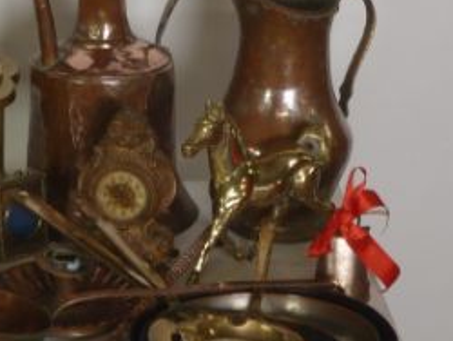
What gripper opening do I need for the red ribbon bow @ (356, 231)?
0.3 ft

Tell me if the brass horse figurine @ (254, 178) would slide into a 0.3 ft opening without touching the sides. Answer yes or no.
No

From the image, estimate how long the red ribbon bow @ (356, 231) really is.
0.4 ft

